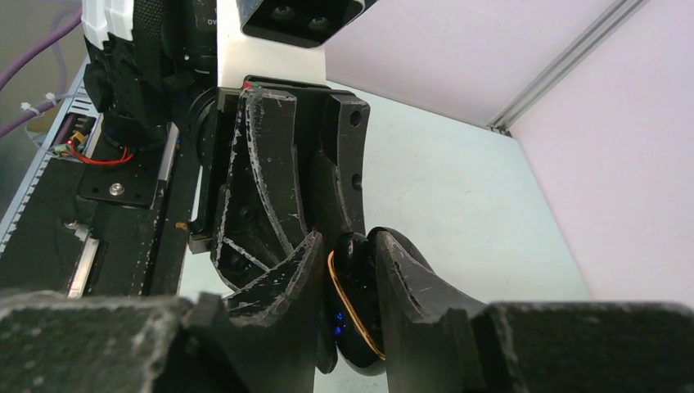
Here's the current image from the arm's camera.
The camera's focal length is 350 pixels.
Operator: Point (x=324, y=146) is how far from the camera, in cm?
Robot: Looks like 18.3 cm.
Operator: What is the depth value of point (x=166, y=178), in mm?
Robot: Depth: 428 mm.
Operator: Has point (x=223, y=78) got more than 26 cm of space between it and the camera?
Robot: no
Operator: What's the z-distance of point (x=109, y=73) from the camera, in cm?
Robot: Looks like 30.5 cm.
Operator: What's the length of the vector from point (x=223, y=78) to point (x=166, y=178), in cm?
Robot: Straight line: 32.0 cm.
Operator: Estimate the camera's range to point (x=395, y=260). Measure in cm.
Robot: 10.7 cm or so.
